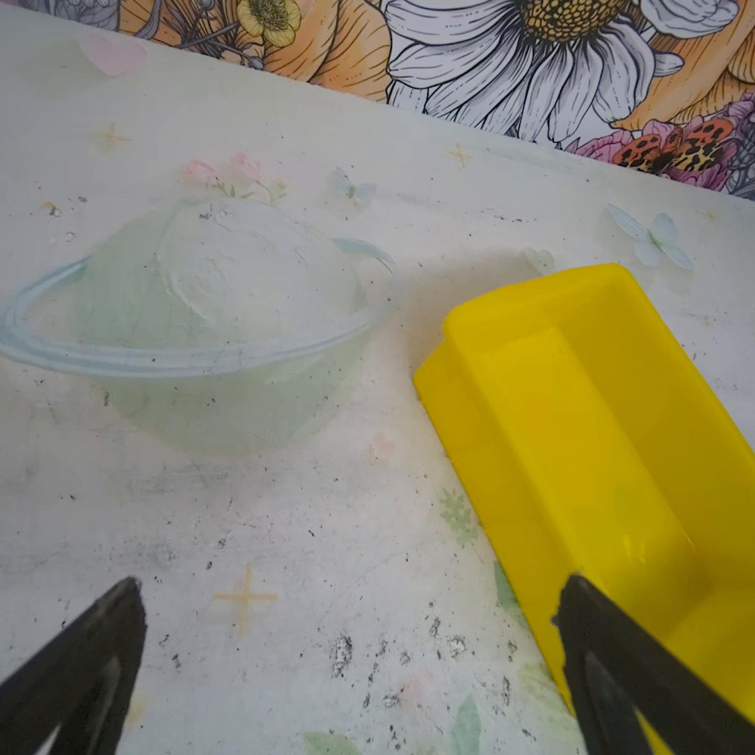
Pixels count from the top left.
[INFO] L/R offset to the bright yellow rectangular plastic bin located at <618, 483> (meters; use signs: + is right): 0.207
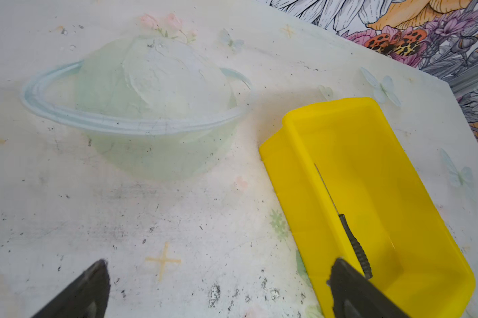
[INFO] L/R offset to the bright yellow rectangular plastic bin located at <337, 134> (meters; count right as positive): 0.193
